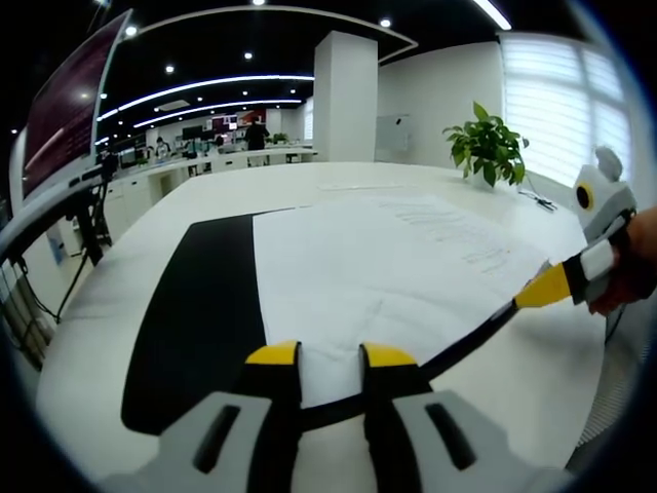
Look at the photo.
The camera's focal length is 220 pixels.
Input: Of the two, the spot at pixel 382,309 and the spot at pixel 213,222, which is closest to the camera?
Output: spot at pixel 382,309
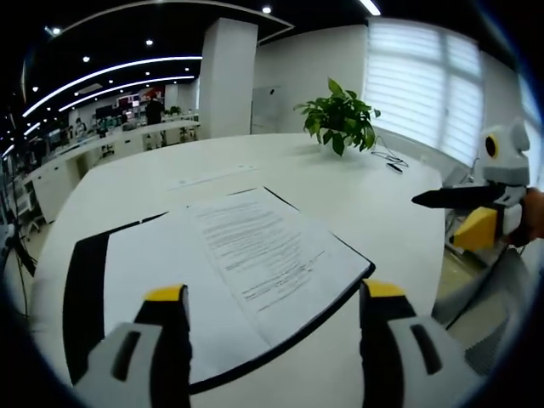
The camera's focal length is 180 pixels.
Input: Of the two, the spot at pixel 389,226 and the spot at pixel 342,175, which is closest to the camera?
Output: spot at pixel 389,226
